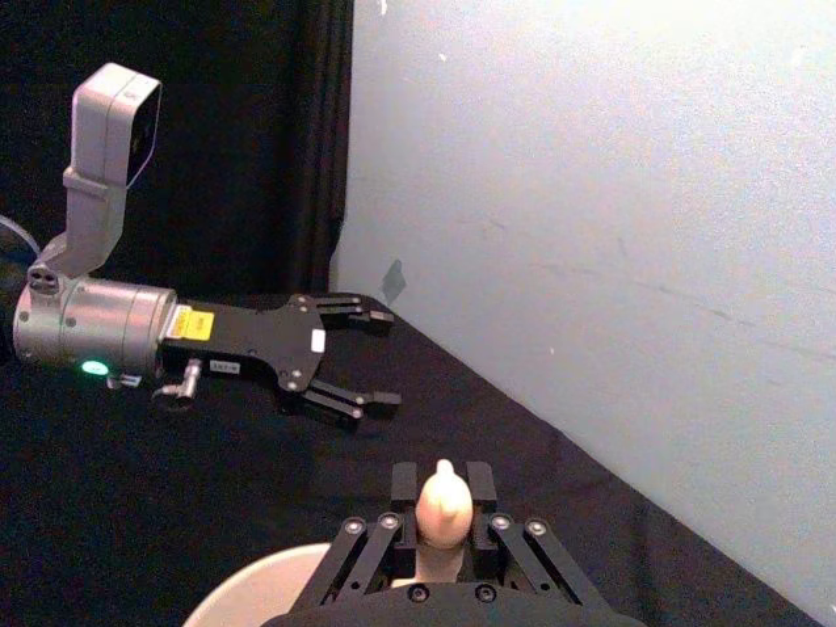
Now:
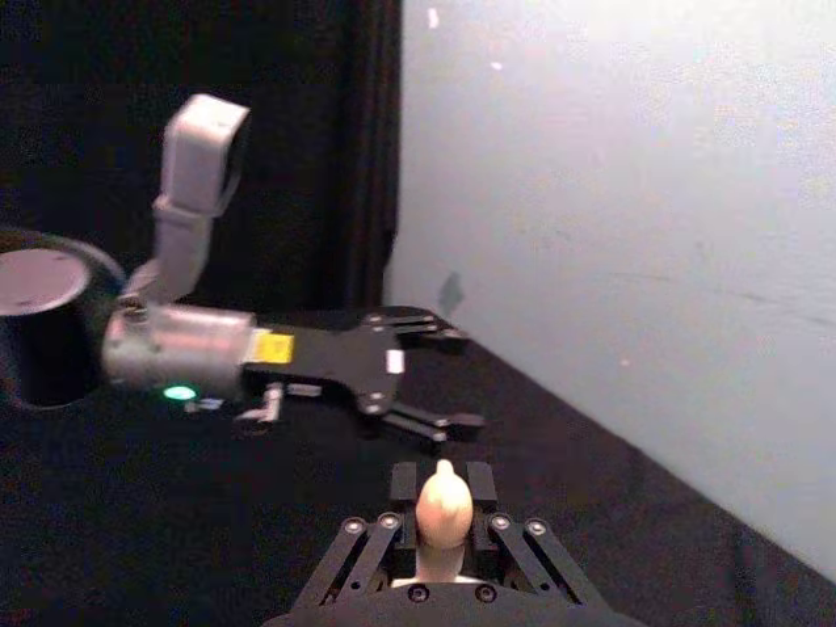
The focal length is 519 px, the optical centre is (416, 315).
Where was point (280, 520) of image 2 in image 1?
[202, 497]
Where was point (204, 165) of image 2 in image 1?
[111, 136]
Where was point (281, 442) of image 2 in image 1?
[206, 419]
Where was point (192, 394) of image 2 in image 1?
[105, 369]
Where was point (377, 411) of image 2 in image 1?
[296, 388]
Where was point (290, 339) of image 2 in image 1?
[212, 316]
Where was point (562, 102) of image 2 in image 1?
[501, 97]
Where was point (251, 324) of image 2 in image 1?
[170, 300]
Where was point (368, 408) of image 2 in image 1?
[288, 385]
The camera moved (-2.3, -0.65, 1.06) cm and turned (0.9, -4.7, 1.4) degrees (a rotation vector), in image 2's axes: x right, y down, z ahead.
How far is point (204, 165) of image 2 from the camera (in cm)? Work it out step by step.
Match in image 1: (111, 136)
Lens distortion: small
With the camera's turn undone = (111, 136) rotated by (-0.9, 4.7, -1.4) degrees = (163, 159)
Shift in x = 163 - 204 = -41 px
Pixels from centre = 163 - 416 = -253 px
Depth = (focal length * move right - pixels from centre * move ahead) / shift = (519 * (-2.3) - (-253) * 1.06) / (-41) = (-1193.7 - (-268.18)) / (-41) = -925.52 / (-41) = 22.6 cm
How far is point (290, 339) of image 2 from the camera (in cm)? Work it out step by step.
Match in image 1: (212, 316)
Lens distortion: small
With the camera's turn undone = (212, 316) rotated by (-0.9, 4.7, -1.4) degrees = (260, 328)
Shift in x = 260 - 290 = -30 px
Pixels from centre = 260 - 416 = -156 px
Depth = (focal length * move right - pixels from centre * move ahead) / shift = (519 * (-2.3) - (-156) * 1.06) / (-30) = (-1193.7 - (-165.36)) / (-30) = -1028.34 / (-30) = 34.3 cm
